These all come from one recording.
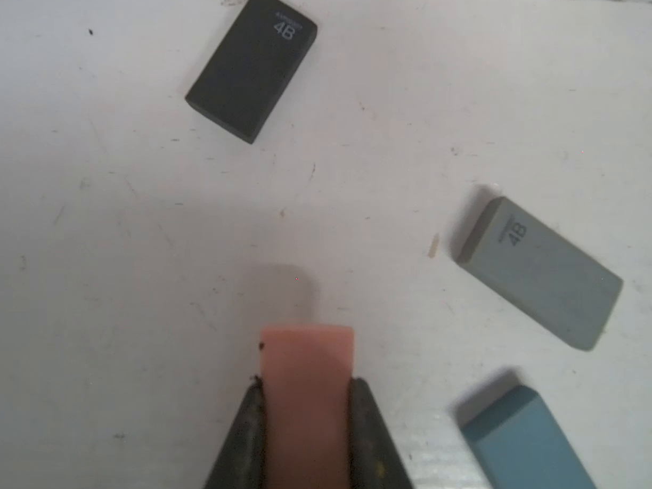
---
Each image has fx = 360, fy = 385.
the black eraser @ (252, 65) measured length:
4.5 centimeters
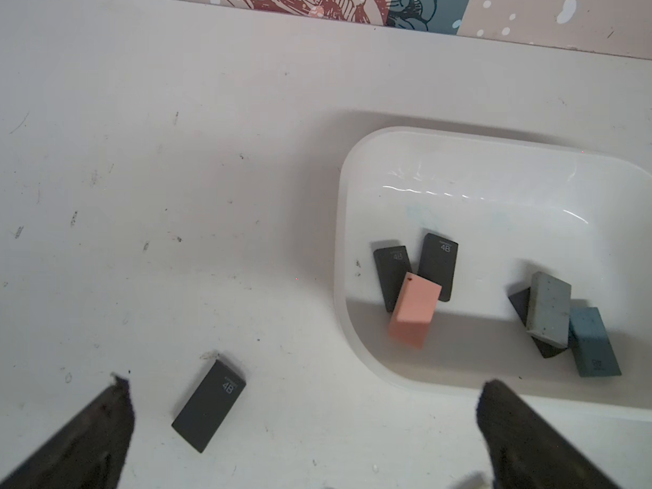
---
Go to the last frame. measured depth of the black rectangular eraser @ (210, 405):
22.9 centimeters
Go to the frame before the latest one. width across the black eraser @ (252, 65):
2.6 centimeters
